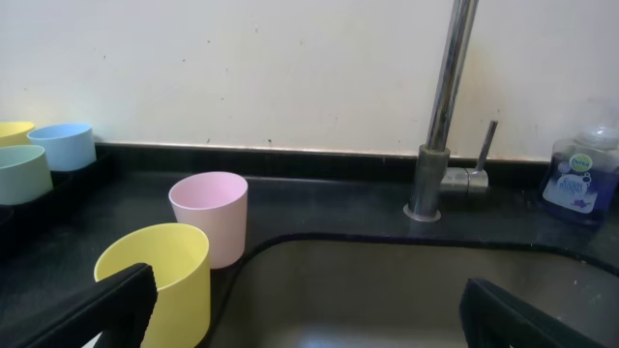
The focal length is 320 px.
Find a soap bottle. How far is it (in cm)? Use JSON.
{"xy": [580, 179], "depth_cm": 40.3}
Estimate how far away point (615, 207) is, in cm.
45.4
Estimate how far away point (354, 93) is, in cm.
47.1
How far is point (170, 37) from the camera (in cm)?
46.0
